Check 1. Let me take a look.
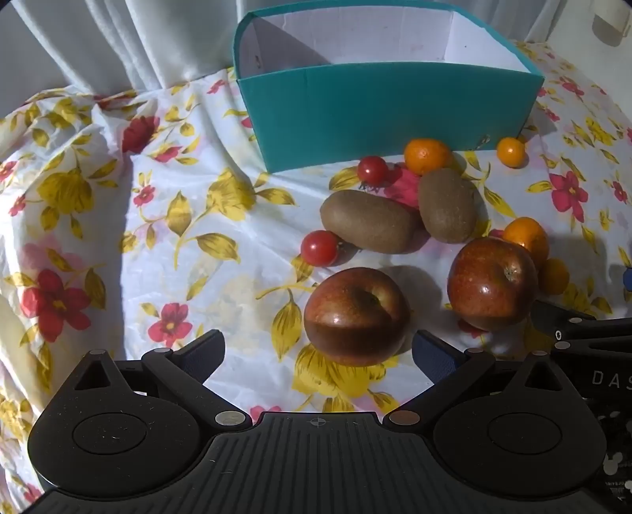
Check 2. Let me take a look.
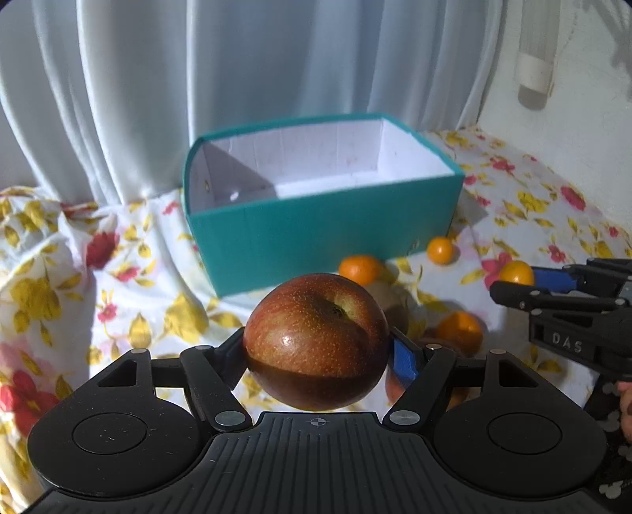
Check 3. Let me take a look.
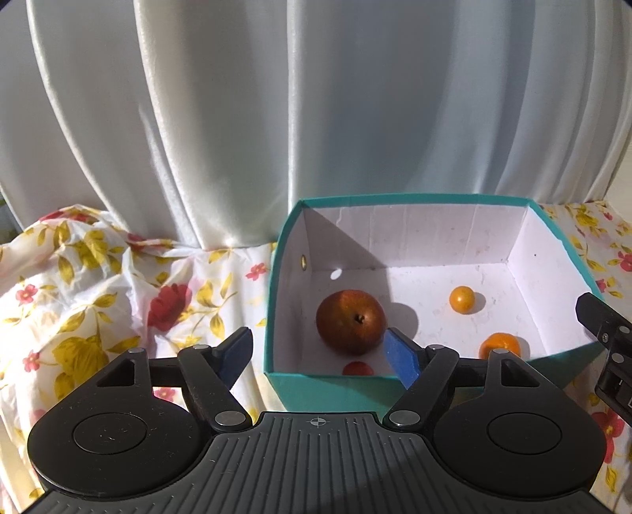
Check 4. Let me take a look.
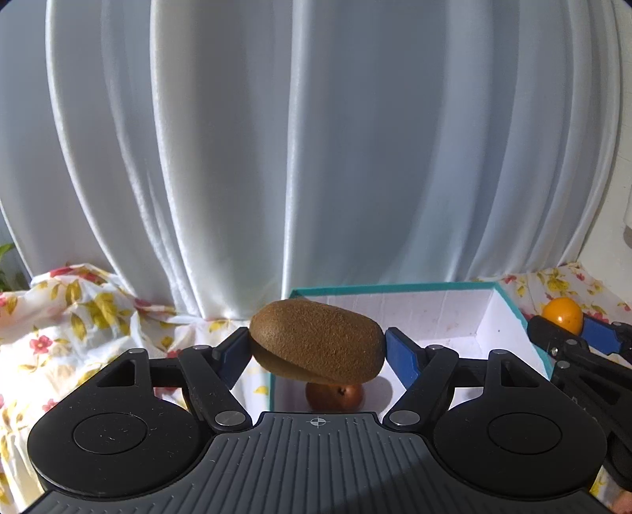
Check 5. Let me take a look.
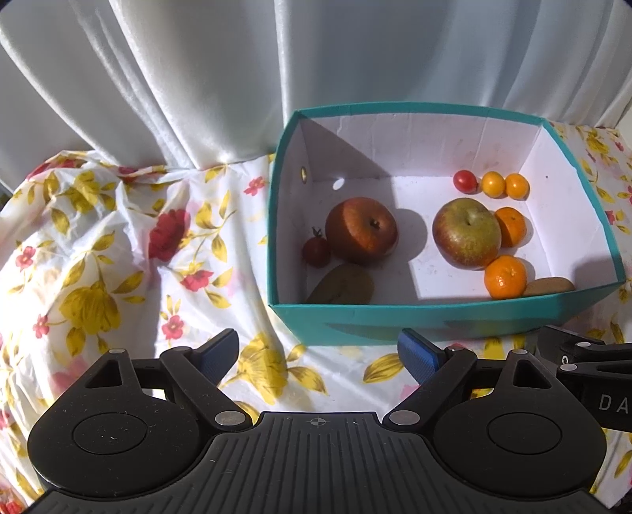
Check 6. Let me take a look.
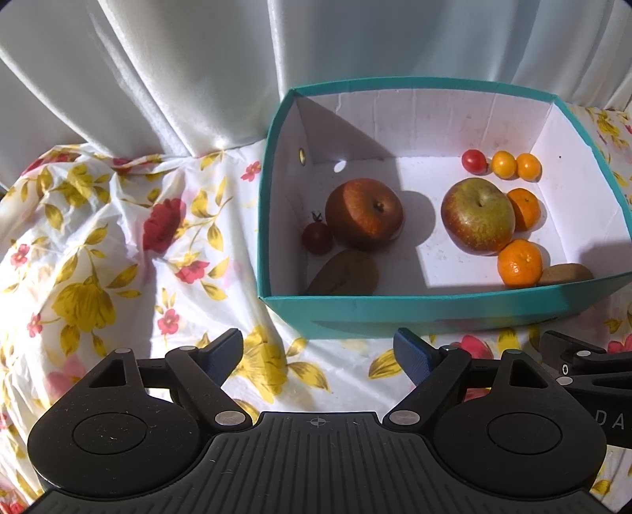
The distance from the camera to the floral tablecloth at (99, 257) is 0.27m.
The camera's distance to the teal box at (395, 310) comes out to 0.16m.
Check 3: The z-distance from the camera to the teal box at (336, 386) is 0.17m.
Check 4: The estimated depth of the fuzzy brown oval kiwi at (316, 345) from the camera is 0.13m.
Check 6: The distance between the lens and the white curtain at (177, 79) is 0.25m.
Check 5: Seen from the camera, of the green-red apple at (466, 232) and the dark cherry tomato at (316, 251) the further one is the dark cherry tomato.
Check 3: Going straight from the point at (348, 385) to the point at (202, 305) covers 0.26m.
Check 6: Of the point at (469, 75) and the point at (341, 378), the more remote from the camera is the point at (469, 75).
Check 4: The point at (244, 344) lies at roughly 0.13m from the camera.
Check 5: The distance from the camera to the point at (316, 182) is 0.36m.
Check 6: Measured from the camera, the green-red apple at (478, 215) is 0.21m away.
